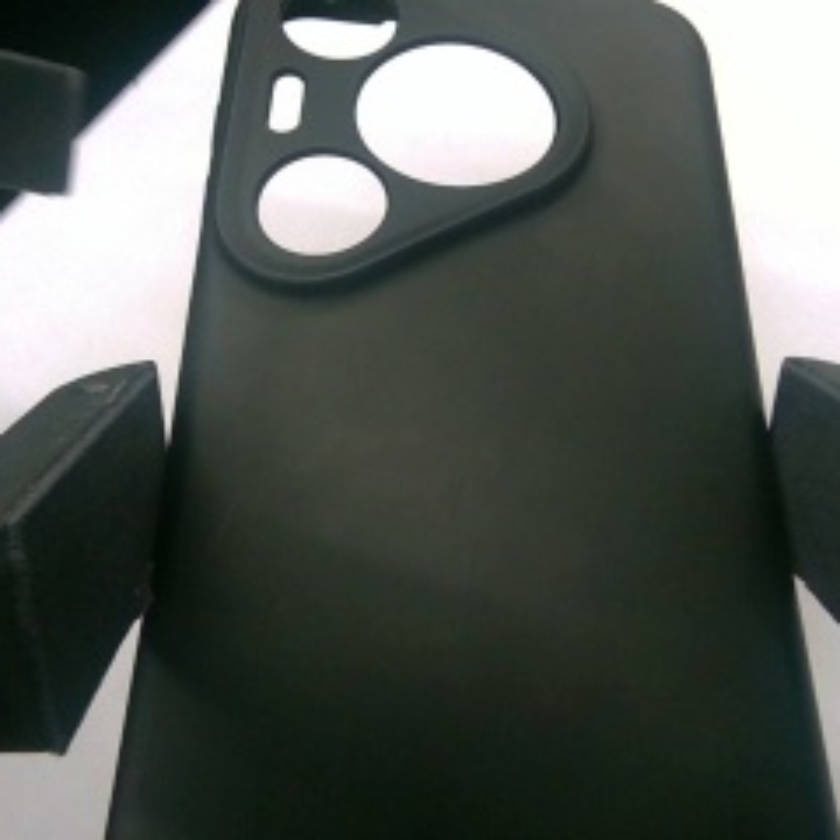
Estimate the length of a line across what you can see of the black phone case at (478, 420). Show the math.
Actual size: about 7.0 cm
Endpoints: (176, 420), (761, 420)
Size in pixels = 761 - 176 = 585 px
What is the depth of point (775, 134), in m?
0.240
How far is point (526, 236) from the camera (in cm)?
9.7
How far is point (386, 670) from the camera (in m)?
0.077
